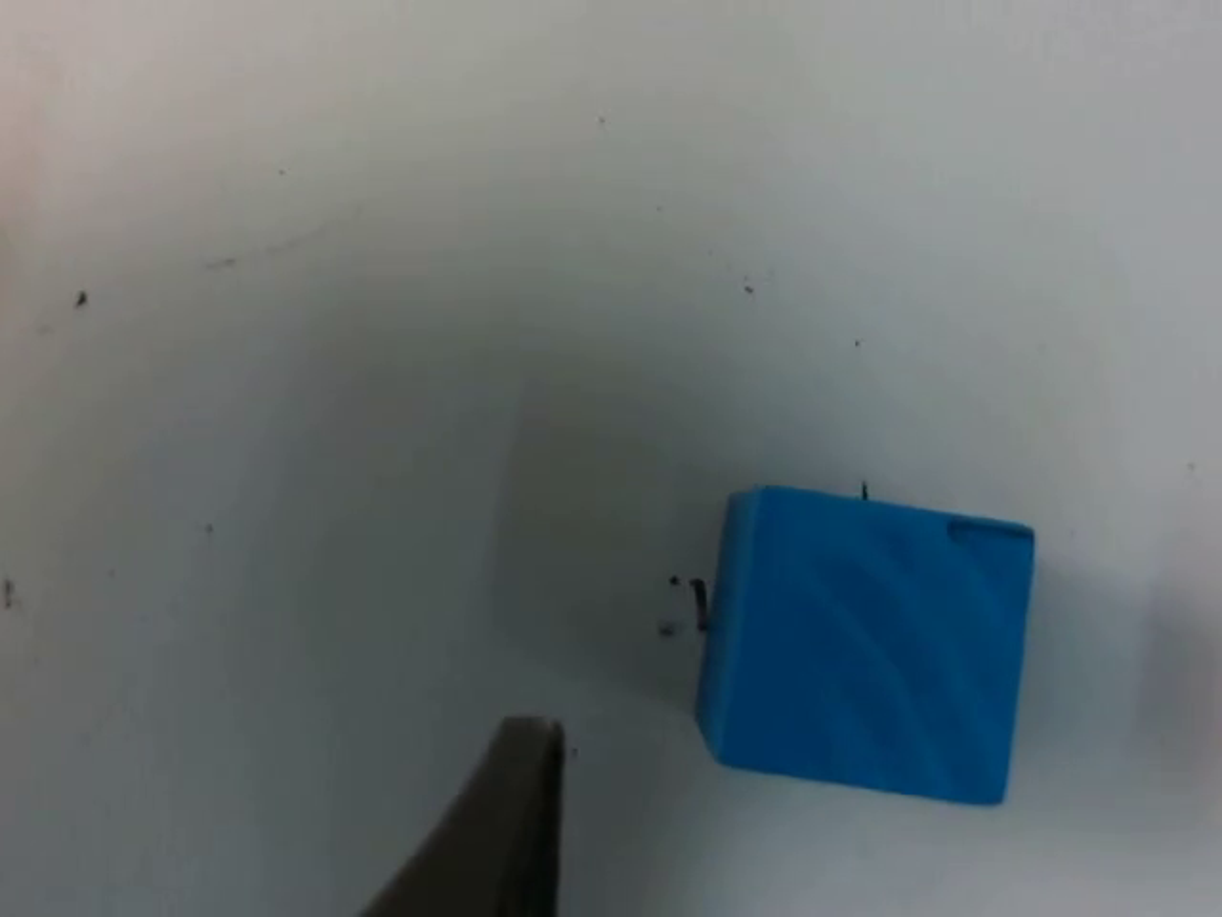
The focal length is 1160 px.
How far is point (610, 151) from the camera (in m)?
0.258
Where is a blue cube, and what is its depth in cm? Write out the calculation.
Pixel: (863, 654)
Edges: (845, 782), (888, 505)
Apparent size = √((888 - 845)² + (782 - 505)²) = 280 px
Physical size ≈ 4.8 cm
Depth = focal length · physical size / apparent size = 1160 · 4.8 / 280 = 19.9 cm
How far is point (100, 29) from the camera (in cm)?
25.9
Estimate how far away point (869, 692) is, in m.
0.198
